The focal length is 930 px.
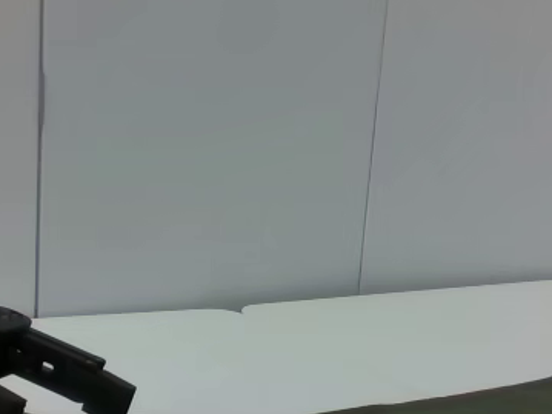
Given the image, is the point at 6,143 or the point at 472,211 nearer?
the point at 6,143

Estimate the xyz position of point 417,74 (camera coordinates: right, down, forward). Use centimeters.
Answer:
(16.0, -15.0, 109.5)

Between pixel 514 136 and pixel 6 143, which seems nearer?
pixel 6 143

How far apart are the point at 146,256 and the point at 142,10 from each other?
24.0 centimetres

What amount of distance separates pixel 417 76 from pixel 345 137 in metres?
0.119

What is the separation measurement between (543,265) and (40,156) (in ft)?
2.345

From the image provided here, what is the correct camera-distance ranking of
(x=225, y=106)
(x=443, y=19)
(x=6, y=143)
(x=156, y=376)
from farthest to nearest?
1. (x=443, y=19)
2. (x=225, y=106)
3. (x=6, y=143)
4. (x=156, y=376)

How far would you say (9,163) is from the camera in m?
0.839

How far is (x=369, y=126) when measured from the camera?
107.0 cm

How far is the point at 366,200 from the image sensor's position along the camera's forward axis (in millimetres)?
1086

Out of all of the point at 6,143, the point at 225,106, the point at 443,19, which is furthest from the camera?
the point at 443,19

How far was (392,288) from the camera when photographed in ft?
3.715

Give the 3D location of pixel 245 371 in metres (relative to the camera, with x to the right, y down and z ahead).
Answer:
(-0.025, 0.135, 0.756)

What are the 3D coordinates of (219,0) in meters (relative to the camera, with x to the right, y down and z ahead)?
(-0.057, -0.203, 0.935)

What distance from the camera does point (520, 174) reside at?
1.215 meters

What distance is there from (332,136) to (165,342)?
1.110 feet

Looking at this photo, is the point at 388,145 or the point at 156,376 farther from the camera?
the point at 388,145

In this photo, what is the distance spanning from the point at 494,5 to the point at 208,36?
0.387 m

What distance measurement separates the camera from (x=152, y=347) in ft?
2.646

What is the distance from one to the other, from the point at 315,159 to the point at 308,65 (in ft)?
0.334

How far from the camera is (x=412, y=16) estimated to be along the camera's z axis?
3.530 feet

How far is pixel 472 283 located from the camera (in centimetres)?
120.4

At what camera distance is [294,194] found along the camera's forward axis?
1.026 meters
